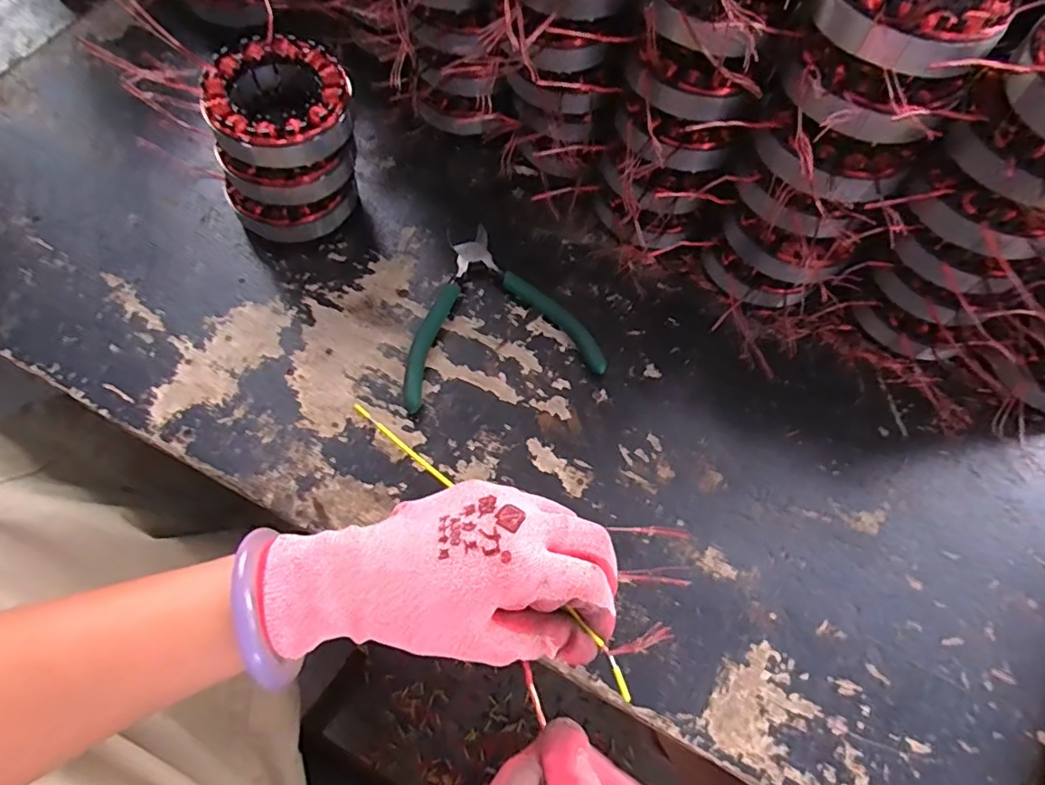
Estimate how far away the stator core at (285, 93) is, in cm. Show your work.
Opposite edges: (199, 95), (352, 95)
Physical size across the line of sight ≈ 9.6 cm
Size in pixels = 352 - 199 = 153 px
Focal length ≈ 550 px
Depth = focal length × physical size / size in pixels = 550 × 9.6 / 153 = 34.5 cm
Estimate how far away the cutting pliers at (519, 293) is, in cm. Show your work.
Opposite edges: (406, 361), (606, 361)
Physical size across the line of sight ≈ 13.8 cm
Size in pixels = 606 - 406 = 200 px
Depth = focal length × physical size / size in pixels = 550 × 13.8 / 200 = 38.0 cm
